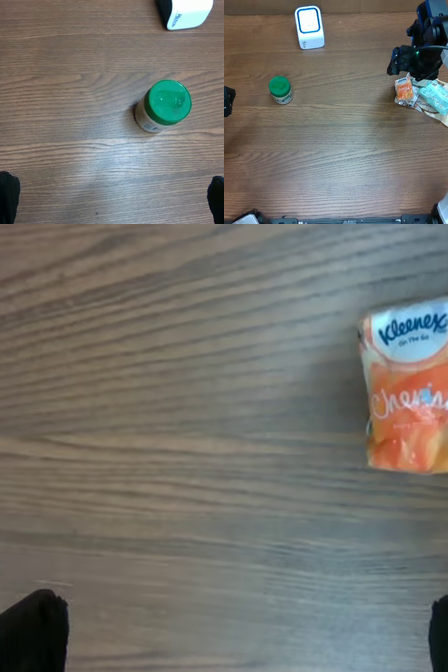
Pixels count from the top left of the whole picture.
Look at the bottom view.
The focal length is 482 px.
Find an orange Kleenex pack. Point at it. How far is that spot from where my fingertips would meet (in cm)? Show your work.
Where the fingertips would meet: pixel (258, 618), depth ≈ 9.5 cm
Orange Kleenex pack: pixel (421, 403), depth ≈ 21.0 cm
Ahead = object depth - fingertip depth = 21.0 - 9.5 = 11.5 cm
Right of the fingertips ≈ 7.2 cm
Down from the fingertips ≈ -5.2 cm
Total distance = √(ahead² + right² + down²) = √(11.5² + 7.2² + (-5.2)²) = 14.5 cm
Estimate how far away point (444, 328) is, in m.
0.200
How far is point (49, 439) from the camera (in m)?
0.323
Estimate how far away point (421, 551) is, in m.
0.280
